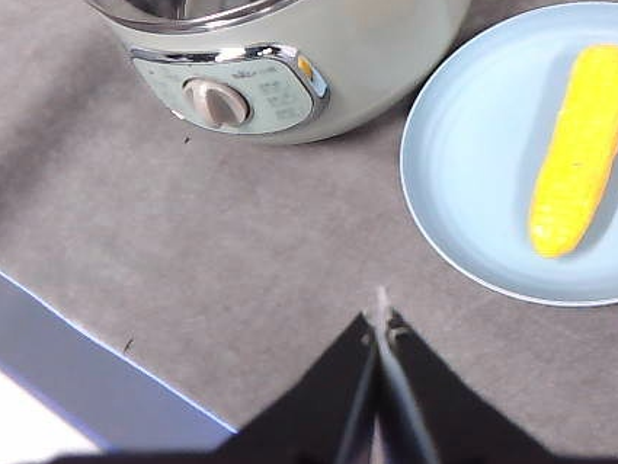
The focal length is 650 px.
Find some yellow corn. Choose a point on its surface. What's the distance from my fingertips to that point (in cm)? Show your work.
Where the fingertips would meet: at (379, 326), depth ≈ 13.4 cm
Yellow corn: at (605, 82), depth ≈ 36.7 cm
Forward = object depth - fingertip depth = 36.7 - 13.4 = 23.3 cm
Right of the fingertips ≈ 12.6 cm
Down from the fingertips ≈ -9.2 cm
Straight-line distance = √(forward² + right² + down²) = √(23.3² + 12.6² + (-9.2)²) = 28.0 cm
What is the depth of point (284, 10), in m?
0.34
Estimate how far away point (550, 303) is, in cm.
34.5
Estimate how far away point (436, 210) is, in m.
0.39
